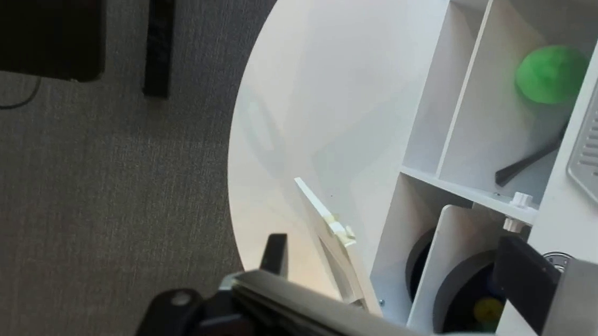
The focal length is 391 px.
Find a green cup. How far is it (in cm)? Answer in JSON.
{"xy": [551, 74], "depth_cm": 43.0}
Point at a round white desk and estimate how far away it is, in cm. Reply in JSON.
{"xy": [285, 96], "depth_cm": 57.6}
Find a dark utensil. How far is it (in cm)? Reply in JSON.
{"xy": [526, 162], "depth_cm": 49.4}
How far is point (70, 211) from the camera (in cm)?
125.5
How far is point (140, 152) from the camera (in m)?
1.253
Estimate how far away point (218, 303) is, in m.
0.117
